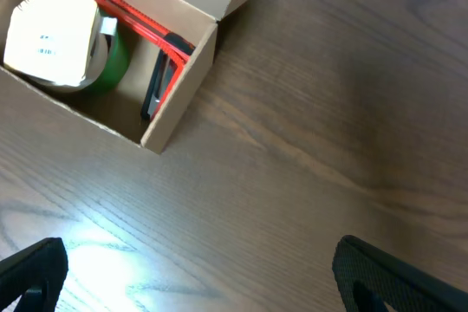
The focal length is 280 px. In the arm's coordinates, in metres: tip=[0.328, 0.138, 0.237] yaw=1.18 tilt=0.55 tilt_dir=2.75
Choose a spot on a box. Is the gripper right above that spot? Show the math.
Box: at (190, 16)
Where the gripper would land: (199, 208)
Offset right in the image ≈ -0.010 m
Offset up in the image ≈ 0.185 m
Image right, in the arm's axes = (cos(yaw), sin(yaw)) = (cos(1.18), sin(1.18)) = (0.381, 0.925)
Image up, in the arm's axes = (-sin(yaw), cos(yaw)) = (-0.925, 0.381)
Move = offset right × image right + offset up × image up = -0.010 × (0.381, 0.925) + 0.185 × (-0.925, 0.381) = (-0.175, 0.061) m
Target = tip + move = (0.328, 0.138) + (-0.175, 0.061) = (0.153, 0.199) m
Distance to move = √((-0.175)² + 0.061²) = 0.185 m
Lined up (within 0.02 m)? 0.185 ≥ 0.02, so no
